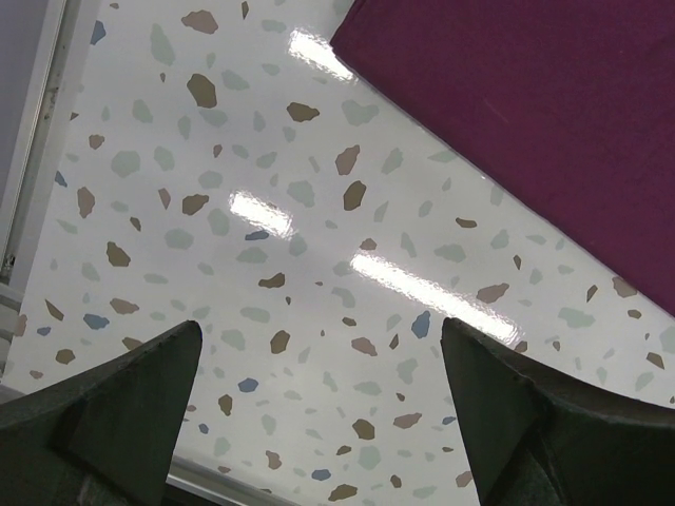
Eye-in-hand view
What depth does the camera see the point at [165, 434] at? Give it in mm.
115 millimetres.
How much distance separates the camera from the point at [301, 156]? Give it in mm.
258 millimetres.
Judge whether the point at [256, 412] lies more than 160 millimetres away from the camera. Write 1 for yes and 0 for no.
1
From the camera, how far is the point at [463, 46]? Give it in mm.
235 millimetres.
Looking at this photo, what's the depth of the point at [349, 377]? Give it in mm.
304 millimetres.
Is the point at [391, 482] in excess of 500 millimetres from the lens? Write 1 for yes and 0 for no.
0
I'd like the distance from the camera to the point at [474, 98]. Give it in mm.
243 millimetres.
